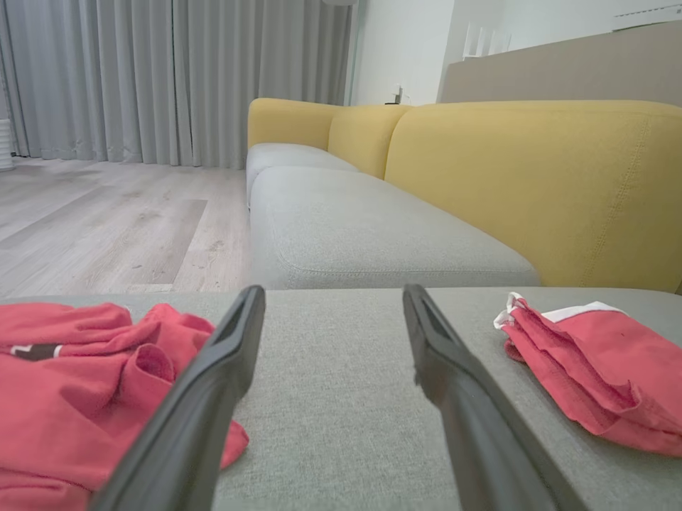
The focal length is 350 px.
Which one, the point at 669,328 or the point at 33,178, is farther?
the point at 33,178

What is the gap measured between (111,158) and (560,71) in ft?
11.486

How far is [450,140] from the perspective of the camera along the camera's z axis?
1155mm

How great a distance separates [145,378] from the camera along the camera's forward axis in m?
0.191

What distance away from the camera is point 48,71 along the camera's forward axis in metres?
2.796

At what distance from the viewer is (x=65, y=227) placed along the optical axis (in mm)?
1518

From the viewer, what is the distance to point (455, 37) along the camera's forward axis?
1713 millimetres

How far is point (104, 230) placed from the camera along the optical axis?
5.068 feet

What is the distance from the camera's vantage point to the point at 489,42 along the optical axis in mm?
1695

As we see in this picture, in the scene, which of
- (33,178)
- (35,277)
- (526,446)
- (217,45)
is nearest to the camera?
(526,446)

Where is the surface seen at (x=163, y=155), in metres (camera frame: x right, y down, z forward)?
(-1.675, -0.944, 3.268)

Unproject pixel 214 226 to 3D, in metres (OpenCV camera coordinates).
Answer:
(-0.641, -0.145, 1.762)

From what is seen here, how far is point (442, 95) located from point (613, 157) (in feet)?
4.322

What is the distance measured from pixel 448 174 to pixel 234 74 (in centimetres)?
280.9

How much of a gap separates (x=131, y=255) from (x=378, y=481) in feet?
4.631

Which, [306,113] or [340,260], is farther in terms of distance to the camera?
[306,113]

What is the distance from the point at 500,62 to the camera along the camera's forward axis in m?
1.386

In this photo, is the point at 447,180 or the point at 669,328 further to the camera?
the point at 447,180

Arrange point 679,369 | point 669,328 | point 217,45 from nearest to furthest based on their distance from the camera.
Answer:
1. point 679,369
2. point 669,328
3. point 217,45

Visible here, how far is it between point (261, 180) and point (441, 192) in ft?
2.149

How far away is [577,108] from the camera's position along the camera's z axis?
2.475 ft

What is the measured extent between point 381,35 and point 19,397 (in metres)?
3.005

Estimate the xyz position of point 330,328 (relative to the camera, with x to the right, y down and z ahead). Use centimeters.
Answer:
(-1.0, 7.1, 33.5)
